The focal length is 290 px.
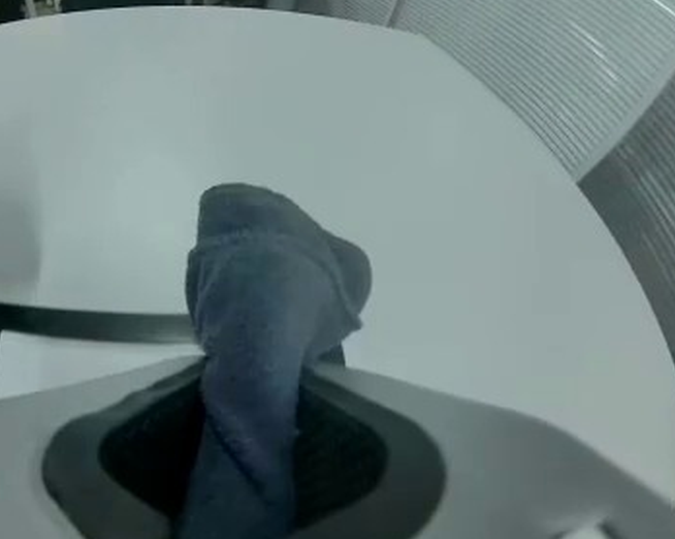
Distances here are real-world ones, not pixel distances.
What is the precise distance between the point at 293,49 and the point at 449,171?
0.268 meters

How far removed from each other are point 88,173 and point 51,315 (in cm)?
11.0

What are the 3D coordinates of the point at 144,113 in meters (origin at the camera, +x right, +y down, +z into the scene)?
(-0.164, -0.137, 0.196)

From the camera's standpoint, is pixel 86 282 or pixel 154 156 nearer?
pixel 86 282

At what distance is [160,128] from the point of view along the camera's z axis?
195mm

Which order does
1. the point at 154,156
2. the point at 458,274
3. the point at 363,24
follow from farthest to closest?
the point at 363,24 → the point at 458,274 → the point at 154,156

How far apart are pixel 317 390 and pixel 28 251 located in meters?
0.185

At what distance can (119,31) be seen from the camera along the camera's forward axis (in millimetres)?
239

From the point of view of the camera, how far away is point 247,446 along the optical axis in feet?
0.275

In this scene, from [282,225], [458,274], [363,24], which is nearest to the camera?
[282,225]

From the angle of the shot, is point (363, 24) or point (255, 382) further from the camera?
point (363, 24)

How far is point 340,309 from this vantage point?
0.115 meters

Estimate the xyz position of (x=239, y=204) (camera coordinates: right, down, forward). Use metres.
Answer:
(-0.035, -0.024, 0.102)

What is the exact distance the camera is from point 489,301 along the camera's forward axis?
0.818 feet

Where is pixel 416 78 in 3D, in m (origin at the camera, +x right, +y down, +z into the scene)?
(0.143, -0.296, 0.427)

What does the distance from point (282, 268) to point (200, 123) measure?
200 mm

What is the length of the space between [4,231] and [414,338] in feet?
0.926

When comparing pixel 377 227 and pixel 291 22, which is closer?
pixel 377 227

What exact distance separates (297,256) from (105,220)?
143mm

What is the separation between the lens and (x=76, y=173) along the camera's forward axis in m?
0.148

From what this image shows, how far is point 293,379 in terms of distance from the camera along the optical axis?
8.8cm

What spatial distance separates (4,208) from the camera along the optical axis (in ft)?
0.372

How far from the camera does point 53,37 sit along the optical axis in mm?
192
